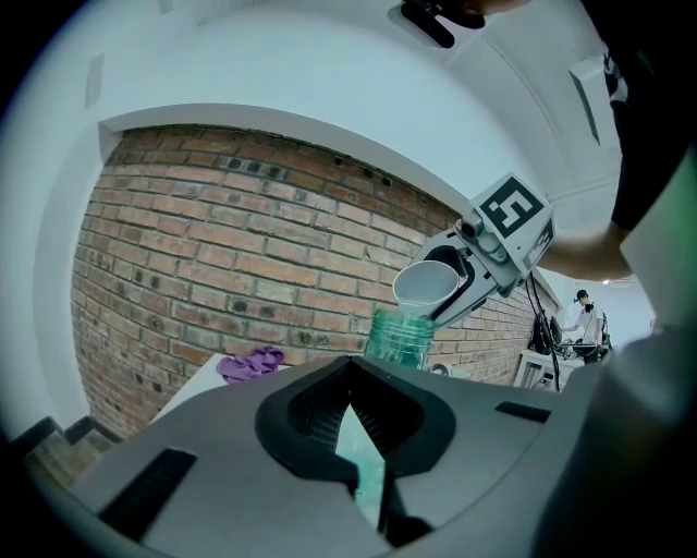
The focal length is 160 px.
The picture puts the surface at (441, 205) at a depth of 63.7 cm.
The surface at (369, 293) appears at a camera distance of 51.6 cm.
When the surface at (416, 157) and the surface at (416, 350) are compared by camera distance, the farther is the surface at (416, 157).
